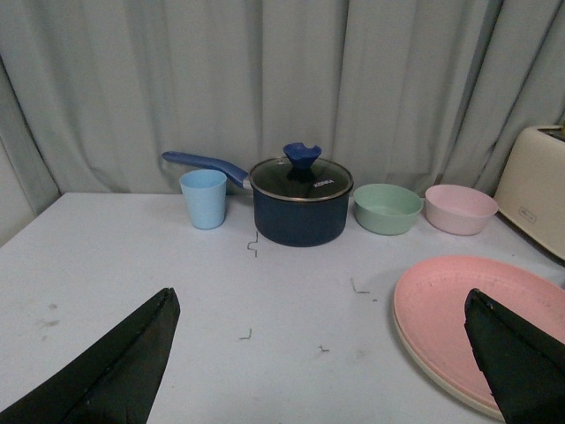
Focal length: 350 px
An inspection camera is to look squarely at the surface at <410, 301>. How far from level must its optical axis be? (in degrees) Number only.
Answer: 61
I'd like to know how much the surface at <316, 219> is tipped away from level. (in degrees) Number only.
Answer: 83
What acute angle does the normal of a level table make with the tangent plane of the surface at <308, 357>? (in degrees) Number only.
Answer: 90
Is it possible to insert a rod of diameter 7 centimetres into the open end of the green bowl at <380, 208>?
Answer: yes
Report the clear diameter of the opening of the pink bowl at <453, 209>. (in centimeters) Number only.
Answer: 11
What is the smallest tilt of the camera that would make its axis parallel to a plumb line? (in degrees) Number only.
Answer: 60
